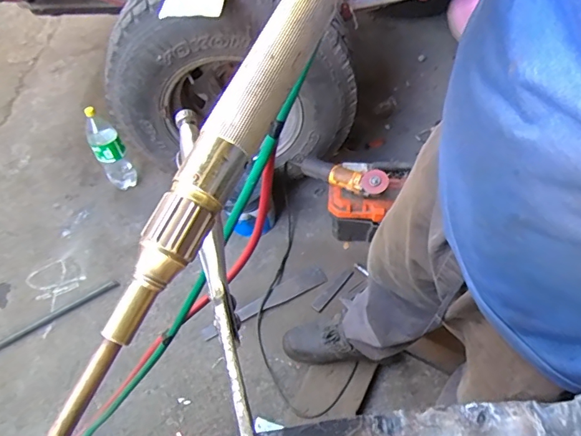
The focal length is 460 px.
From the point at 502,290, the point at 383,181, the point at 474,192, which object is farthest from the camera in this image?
the point at 383,181

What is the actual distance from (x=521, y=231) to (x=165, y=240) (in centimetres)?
25.4

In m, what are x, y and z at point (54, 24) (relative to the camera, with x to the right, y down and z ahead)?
(-1.197, -0.982, 2.309)

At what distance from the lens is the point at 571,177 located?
0.263 m

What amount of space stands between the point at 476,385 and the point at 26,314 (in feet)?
4.292

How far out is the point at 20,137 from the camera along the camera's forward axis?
5.947ft

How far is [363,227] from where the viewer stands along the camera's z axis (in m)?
1.461

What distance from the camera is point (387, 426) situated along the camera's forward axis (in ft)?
0.755

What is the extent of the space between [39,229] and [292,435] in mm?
1617

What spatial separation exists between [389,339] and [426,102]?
1290 millimetres

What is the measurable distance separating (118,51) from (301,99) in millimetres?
534

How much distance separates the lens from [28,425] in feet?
4.007

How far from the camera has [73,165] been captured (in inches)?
69.61

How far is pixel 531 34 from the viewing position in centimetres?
27.4

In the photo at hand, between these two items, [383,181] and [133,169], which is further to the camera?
[133,169]

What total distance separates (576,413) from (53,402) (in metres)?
1.355

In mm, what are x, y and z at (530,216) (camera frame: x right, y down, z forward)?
(160, -1, 303)

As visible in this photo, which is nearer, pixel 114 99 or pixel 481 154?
pixel 481 154

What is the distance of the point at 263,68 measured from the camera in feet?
0.699

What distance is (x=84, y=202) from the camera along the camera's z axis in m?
1.654

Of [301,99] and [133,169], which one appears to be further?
[133,169]

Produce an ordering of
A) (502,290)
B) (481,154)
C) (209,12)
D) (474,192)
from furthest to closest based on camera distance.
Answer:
(209,12) → (502,290) → (474,192) → (481,154)

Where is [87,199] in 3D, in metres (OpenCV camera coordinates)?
(-0.739, -0.067, 1.659)
